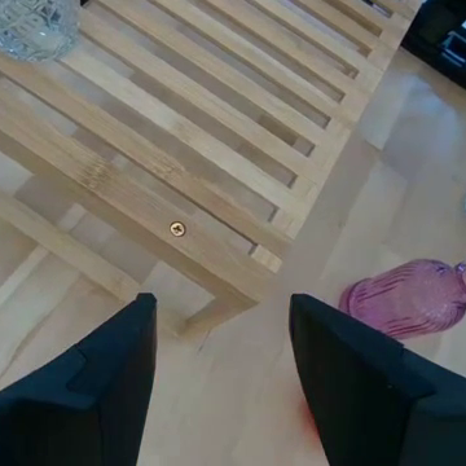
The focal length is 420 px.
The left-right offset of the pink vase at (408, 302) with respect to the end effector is 172 mm right.
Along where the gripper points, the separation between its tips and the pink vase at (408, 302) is 204 mm.
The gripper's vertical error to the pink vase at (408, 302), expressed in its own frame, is 110 mm down.
